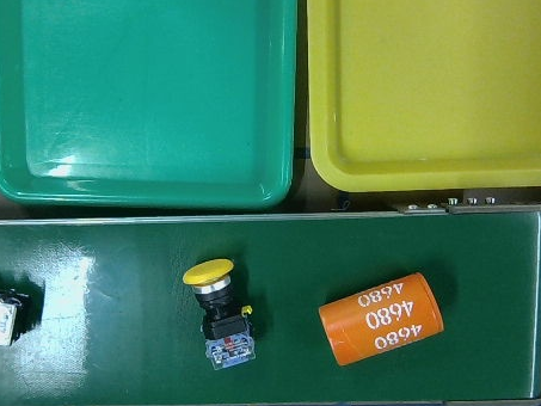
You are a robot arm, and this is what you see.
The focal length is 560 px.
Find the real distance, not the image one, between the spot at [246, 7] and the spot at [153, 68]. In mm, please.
93
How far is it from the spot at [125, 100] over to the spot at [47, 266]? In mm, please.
154
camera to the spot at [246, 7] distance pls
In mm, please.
470
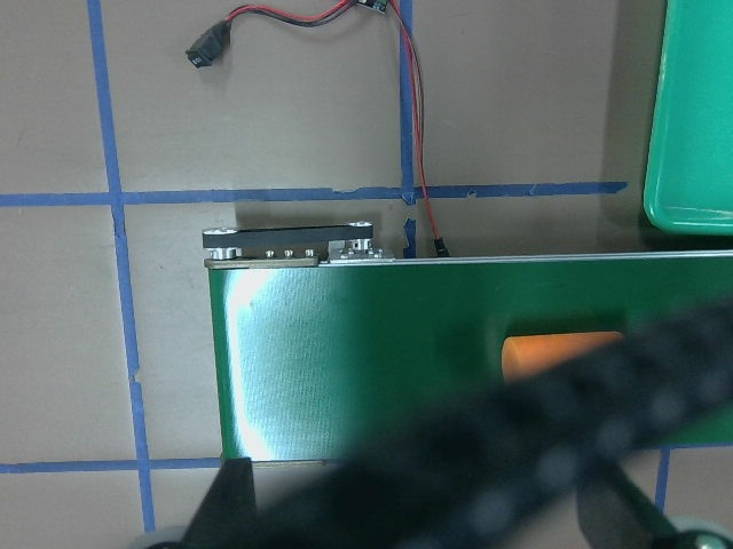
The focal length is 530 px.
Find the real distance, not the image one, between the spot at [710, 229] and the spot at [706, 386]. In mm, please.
231
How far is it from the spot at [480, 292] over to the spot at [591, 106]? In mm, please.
186
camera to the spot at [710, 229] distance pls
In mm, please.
431
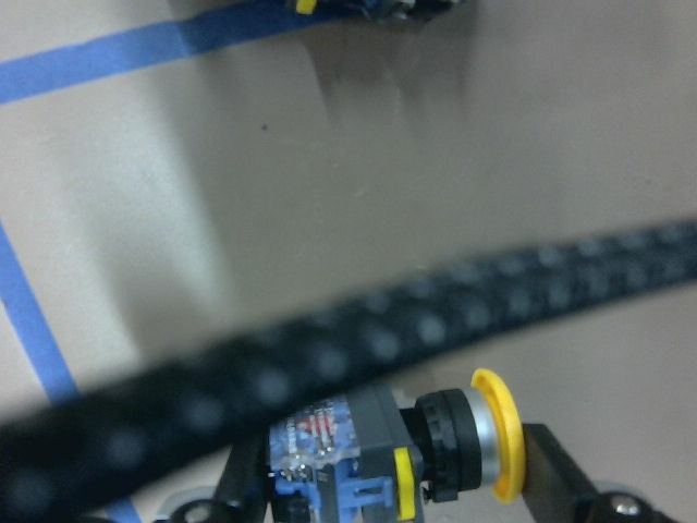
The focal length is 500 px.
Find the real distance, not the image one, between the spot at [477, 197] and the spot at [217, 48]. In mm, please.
87
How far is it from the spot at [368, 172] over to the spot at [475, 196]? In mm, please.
35
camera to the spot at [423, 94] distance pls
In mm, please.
146
